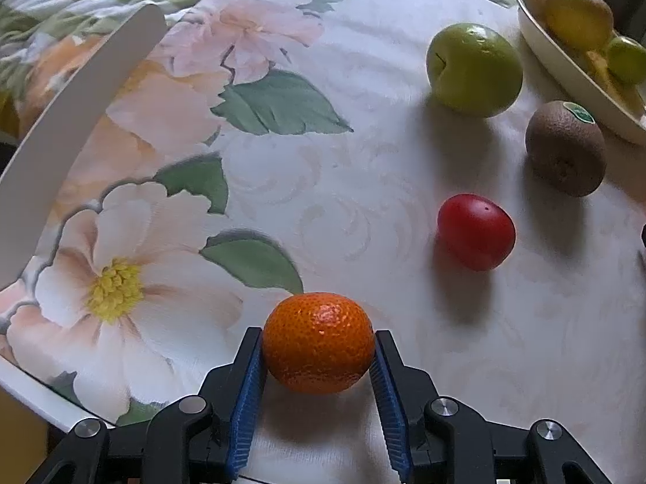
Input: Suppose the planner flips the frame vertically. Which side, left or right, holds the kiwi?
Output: right
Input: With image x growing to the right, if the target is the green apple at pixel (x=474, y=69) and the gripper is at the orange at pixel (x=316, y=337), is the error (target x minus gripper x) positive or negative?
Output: positive
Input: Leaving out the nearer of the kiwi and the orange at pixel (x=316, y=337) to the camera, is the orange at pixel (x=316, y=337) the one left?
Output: no
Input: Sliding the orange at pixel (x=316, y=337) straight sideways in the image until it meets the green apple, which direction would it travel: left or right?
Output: right
